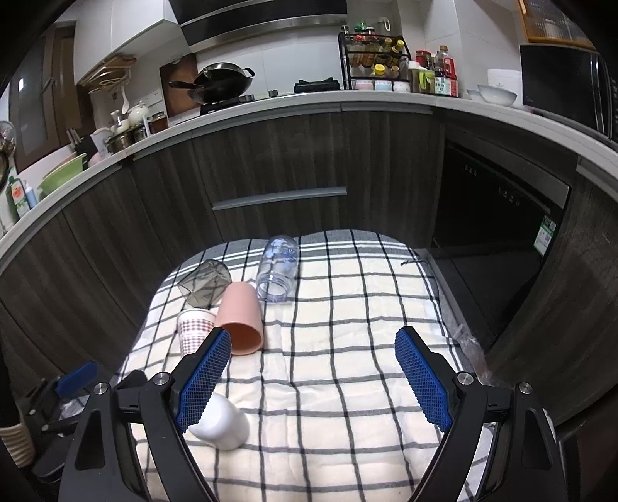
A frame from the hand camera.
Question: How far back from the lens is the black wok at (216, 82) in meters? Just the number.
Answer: 0.747

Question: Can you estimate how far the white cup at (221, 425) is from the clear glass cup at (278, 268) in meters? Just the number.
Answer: 0.260

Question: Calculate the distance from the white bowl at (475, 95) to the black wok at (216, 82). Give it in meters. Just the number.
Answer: 1.063

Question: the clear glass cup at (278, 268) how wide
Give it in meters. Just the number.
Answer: 0.067

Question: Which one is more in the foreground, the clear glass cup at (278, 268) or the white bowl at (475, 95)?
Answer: clear glass cup

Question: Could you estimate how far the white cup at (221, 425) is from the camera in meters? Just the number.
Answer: 0.197

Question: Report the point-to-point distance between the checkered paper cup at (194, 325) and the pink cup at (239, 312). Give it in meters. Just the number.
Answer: 0.074

